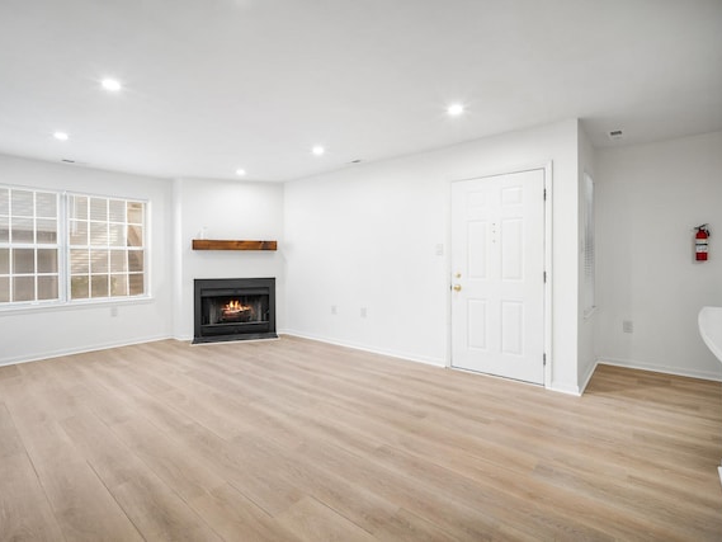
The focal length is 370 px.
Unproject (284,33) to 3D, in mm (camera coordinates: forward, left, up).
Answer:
(2148, 442, 1369)

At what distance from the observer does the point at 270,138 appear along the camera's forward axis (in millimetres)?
4000

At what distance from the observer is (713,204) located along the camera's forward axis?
3.94 meters

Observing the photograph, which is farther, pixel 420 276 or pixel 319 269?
pixel 319 269

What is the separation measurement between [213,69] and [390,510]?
290cm

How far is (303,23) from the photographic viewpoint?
2.06m

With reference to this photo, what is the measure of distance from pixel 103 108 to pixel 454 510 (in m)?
3.90

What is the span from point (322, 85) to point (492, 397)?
299cm

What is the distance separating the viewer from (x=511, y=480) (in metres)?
2.16

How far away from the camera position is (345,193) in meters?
5.35

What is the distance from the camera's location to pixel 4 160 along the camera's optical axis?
14.6 ft

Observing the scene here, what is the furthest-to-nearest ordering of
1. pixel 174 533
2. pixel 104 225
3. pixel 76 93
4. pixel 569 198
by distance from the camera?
pixel 104 225 → pixel 569 198 → pixel 76 93 → pixel 174 533

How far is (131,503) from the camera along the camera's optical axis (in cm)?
191

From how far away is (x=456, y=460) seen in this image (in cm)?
237

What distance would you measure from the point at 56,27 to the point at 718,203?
5694 mm

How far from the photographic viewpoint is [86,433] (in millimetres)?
2677

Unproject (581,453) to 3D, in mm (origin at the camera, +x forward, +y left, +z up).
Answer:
(2464, -1424, -1182)

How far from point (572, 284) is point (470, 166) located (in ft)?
5.26

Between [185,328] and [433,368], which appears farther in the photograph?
[185,328]

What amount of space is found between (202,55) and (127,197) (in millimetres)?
3997

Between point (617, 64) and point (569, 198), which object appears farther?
point (569, 198)

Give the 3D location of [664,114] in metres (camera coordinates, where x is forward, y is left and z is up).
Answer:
(3.38, -2.66, 1.37)

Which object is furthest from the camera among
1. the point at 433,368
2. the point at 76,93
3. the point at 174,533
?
the point at 433,368
